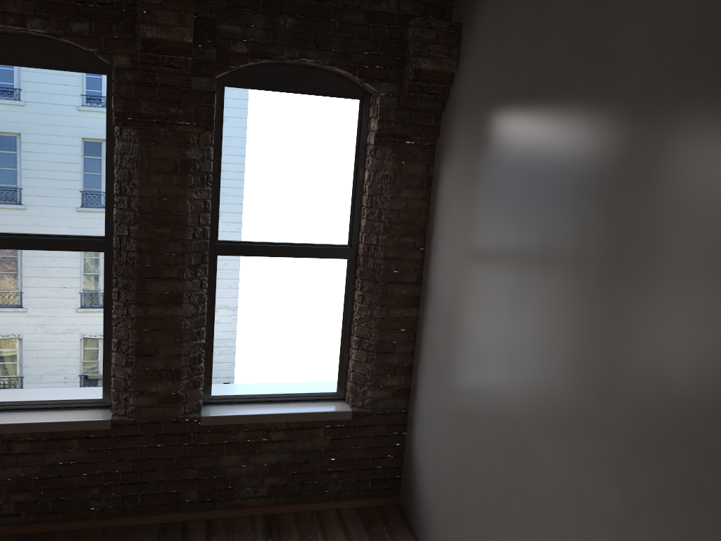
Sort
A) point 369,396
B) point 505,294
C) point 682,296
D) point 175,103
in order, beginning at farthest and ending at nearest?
point 369,396, point 175,103, point 505,294, point 682,296

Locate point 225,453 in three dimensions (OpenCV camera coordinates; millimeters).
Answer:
(-841, 1320, 3892)

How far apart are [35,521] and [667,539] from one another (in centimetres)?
344

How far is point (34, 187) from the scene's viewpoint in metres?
3.51

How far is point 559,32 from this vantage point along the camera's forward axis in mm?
2577

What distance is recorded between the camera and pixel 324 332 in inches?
161

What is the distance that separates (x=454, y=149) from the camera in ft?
11.7

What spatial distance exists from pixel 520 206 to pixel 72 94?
2504 mm

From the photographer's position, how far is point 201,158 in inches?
140

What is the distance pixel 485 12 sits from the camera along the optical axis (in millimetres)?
3250

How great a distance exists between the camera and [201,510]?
3.92m

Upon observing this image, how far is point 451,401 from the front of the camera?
349 cm

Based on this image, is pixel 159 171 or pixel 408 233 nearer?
pixel 159 171

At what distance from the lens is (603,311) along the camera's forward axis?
88.2 inches

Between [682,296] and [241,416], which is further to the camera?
[241,416]

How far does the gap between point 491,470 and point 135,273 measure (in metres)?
2.19

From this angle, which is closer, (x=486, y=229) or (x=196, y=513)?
(x=486, y=229)

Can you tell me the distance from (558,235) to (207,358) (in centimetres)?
237

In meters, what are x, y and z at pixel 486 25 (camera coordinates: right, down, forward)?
(0.65, -1.12, 3.24)

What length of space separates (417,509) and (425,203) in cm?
194

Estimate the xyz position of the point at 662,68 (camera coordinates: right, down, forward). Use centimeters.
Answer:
(97, -55, 200)

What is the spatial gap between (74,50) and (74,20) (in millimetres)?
239

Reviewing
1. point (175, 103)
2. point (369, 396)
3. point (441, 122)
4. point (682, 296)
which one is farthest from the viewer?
point (369, 396)
